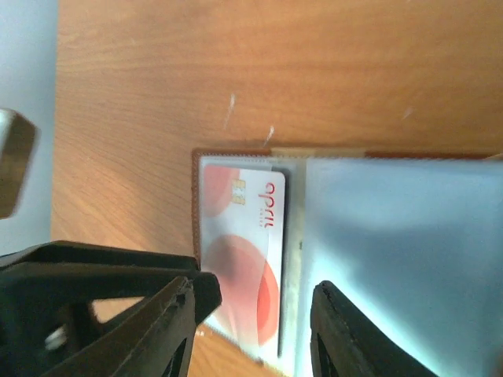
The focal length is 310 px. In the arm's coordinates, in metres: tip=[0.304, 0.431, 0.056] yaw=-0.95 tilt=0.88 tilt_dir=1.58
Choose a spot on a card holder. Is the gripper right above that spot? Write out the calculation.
Card holder: at (292, 161)
Going straight down, the gripper lands at: (311, 271)
Offset right in the image ≈ -0.009 m
Offset up in the image ≈ 0.042 m
Image right, in the arm's axes = (cos(yaw), sin(yaw)) = (cos(-0.95), sin(-0.95)) = (0.582, -0.813)
Image up, in the arm's axes = (-sin(yaw), cos(yaw)) = (0.813, 0.582)
Move = offset right * image right + offset up * image up = -0.009 * (0.582, -0.813) + 0.042 * (0.813, 0.582) = (0.029, 0.032) m
Goal = tip + move = (0.304, 0.431) + (0.029, 0.032) = (0.333, 0.463) m
Distance to move = sqrt(0.029^2 + 0.032^2) = 0.043 m
Lined up (within 0.02 m)? 0.043 >= 0.02, so no
